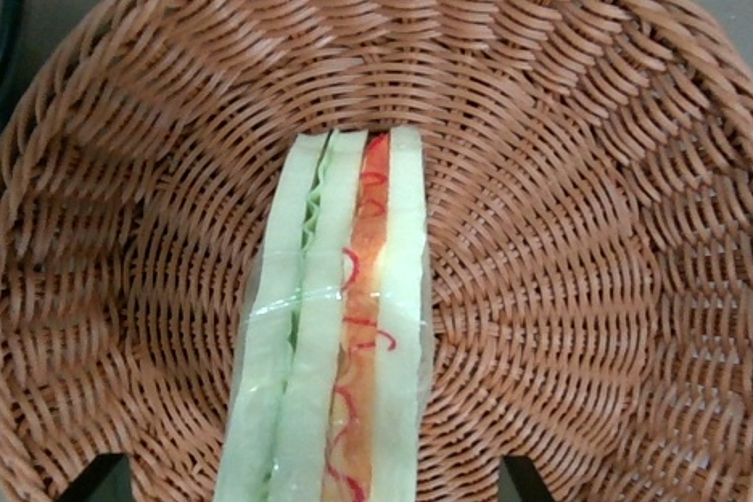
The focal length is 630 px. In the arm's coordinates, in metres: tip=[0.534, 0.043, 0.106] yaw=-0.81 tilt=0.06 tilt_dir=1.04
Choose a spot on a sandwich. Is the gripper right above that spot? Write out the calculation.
Sandwich: pixel (330, 369)
Where the gripper would land: (320, 463)
Error right in the image ≈ 0.003 m
Error up in the image ≈ 0.023 m
Image right, in the arm's axes = (cos(yaw), sin(yaw)) = (cos(-0.81), sin(-0.81)) = (0.689, -0.724)
Image up, in the arm's axes = (-sin(yaw), cos(yaw)) = (0.724, 0.689)
Move = error right · image right + error up · image up = 0.003 · (0.689, -0.724) + 0.023 · (0.724, 0.689) = (0.019, 0.014) m
Goal = tip + move = (0.534, 0.043) + (0.019, 0.014) = (0.553, 0.057) m
Length of the move = √(0.019² + 0.014²) = 0.024 m
Lined up (within 0.02 m)? 0.024 ≥ 0.02, so no
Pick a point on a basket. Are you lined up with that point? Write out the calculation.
Basket: pixel (620, 192)
Where the gripper would land: (320, 463)
Error right in the image ≈ 0.112 m
Error up in the image ≈ 0.070 m
Image right, in the arm's axes = (cos(yaw), sin(yaw)) = (cos(-0.81), sin(-0.81)) = (0.689, -0.724)
Image up, in the arm's axes = (-sin(yaw), cos(yaw)) = (0.724, 0.689)
Move = error right · image right + error up · image up = 0.112 · (0.689, -0.724) + 0.070 · (0.724, 0.689) = (0.128, -0.033) m
Goal = tip + move = (0.534, 0.043) + (0.128, -0.033) = (0.662, 0.010) m
Length of the move = √(0.128² + (-0.033)²) = 0.132 m
Lined up (within 0.02 m)? 0.132 ≥ 0.02, so no
